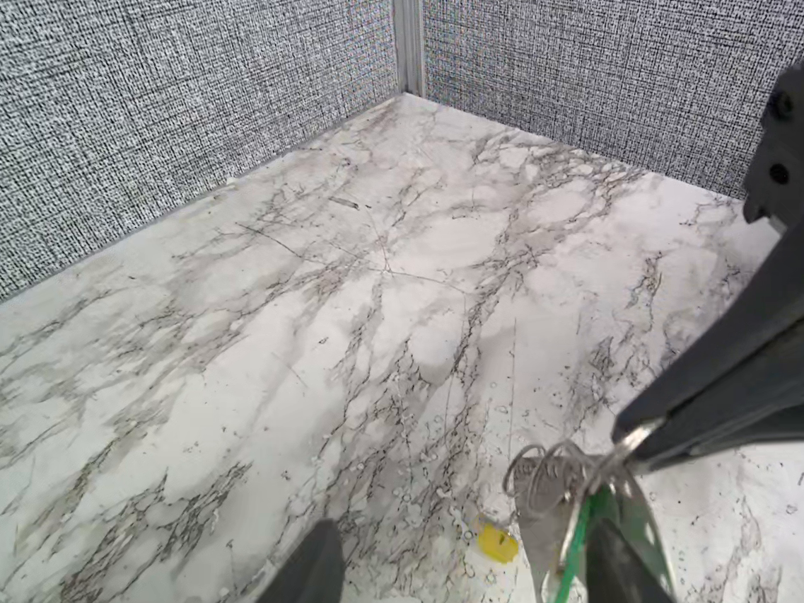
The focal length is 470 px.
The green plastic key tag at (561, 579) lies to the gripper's right.
